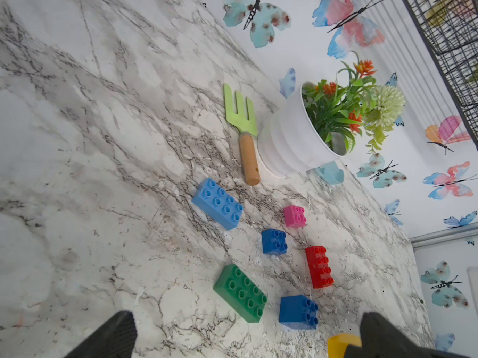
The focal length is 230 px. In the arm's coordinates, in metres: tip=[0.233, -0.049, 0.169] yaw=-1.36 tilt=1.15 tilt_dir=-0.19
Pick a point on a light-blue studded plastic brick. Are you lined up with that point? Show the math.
Light-blue studded plastic brick: at (217, 204)
Where the gripper would land, going straight down: (121, 329)
Error right in the picture ≈ 0.073 m
Error up in the picture ≈ 0.127 m
Picture right, in the arm's axes = (cos(yaw), sin(yaw)) = (cos(-1.36), sin(-1.36)) = (0.209, -0.978)
Picture up, in the arm's axes = (-sin(yaw), cos(yaw)) = (0.978, 0.209)
Move = error right × picture right + error up × picture up = 0.073 × (0.209, -0.978) + 0.127 × (0.978, 0.209) = (0.139, -0.045) m
New position = tip + move = (0.233, -0.049) + (0.139, -0.045) = (0.372, -0.094) m
Length of the move = √(0.139² + (-0.045)²) = 0.146 m
Lined up (within 0.02 m)? 0.146 ≥ 0.02, so no
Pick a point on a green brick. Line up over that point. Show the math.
Green brick: at (236, 287)
Where the gripper would land, going straight down: (121, 329)
Error right in the picture ≈ 0.108 m
Error up in the picture ≈ 0.040 m
Picture right, in the arm's axes = (cos(yaw), sin(yaw)) = (cos(-1.36), sin(-1.36)) = (0.209, -0.978)
Picture up, in the arm's axes = (-sin(yaw), cos(yaw)) = (0.978, 0.209)
Move = error right × picture right + error up × picture up = 0.108 × (0.209, -0.978) + 0.040 × (0.978, 0.209) = (0.062, -0.097) m
New position = tip + move = (0.233, -0.049) + (0.062, -0.097) = (0.295, -0.146) m
Length of the move = √(0.062² + (-0.097)²) = 0.115 m
Lined up before moving (within 0.02 m)? 0.115 ≥ 0.02, so no
